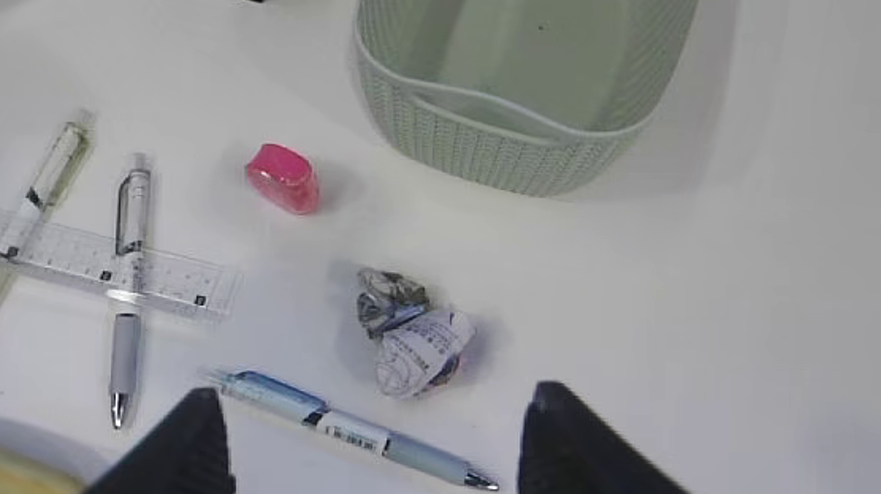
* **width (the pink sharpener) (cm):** 3.9
